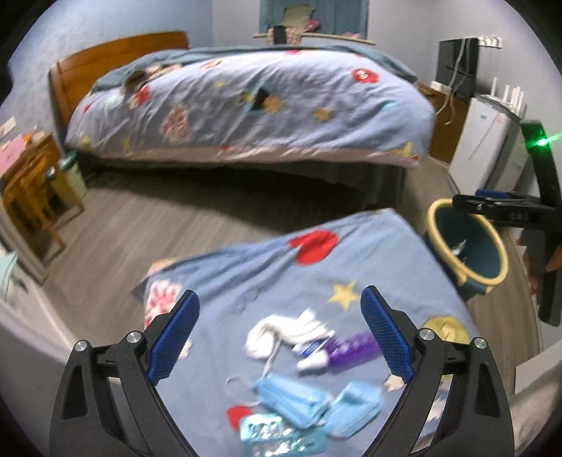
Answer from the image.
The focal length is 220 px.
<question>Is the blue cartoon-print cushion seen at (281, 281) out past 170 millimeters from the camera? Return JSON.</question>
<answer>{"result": true}</answer>
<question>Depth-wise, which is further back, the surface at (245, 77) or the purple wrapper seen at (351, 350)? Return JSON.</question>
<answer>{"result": "surface at (245, 77)"}</answer>
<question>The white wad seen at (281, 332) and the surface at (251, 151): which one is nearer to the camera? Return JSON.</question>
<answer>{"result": "white wad seen at (281, 332)"}</answer>
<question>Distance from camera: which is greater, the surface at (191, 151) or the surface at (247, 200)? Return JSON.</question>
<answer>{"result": "surface at (247, 200)"}</answer>
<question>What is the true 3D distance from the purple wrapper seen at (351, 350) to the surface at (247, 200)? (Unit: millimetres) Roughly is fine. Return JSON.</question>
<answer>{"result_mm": 694}</answer>
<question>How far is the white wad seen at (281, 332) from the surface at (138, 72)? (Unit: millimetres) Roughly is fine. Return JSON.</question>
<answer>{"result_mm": 1130}</answer>
